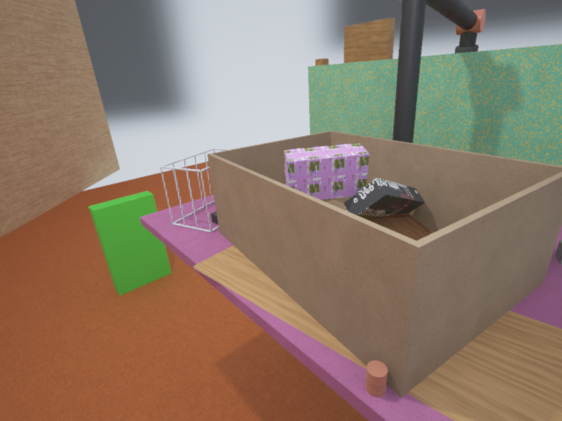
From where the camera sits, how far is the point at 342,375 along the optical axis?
0.446m

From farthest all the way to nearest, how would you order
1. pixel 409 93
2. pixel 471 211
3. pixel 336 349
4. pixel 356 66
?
pixel 356 66
pixel 409 93
pixel 471 211
pixel 336 349

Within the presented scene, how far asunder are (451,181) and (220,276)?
53.5 cm

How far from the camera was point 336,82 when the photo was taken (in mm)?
1243

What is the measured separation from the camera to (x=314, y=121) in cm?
139.0

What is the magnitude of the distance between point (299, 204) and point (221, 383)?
49.53 inches

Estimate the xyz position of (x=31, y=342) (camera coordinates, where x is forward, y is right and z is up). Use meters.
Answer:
(1.749, -1.358, -0.718)

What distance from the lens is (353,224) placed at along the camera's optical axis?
1.315 feet

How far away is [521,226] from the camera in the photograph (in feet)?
1.498

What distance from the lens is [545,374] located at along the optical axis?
1.404 ft

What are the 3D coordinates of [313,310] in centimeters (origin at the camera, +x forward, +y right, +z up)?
(54.8, 5.5, -17.1)

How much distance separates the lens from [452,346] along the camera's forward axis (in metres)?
0.453

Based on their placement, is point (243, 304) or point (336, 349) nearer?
point (336, 349)

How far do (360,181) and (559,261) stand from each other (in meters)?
0.434

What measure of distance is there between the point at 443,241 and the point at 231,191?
48.1cm

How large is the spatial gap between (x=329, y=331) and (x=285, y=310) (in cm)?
9.1

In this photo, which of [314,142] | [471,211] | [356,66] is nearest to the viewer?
[471,211]

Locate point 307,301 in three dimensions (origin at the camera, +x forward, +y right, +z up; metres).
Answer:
(0.555, 0.046, -0.157)

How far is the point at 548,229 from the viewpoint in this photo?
1.718 feet

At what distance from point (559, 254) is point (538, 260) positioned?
0.173 m

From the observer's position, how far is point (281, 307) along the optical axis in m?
0.585

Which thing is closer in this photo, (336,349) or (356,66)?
(336,349)
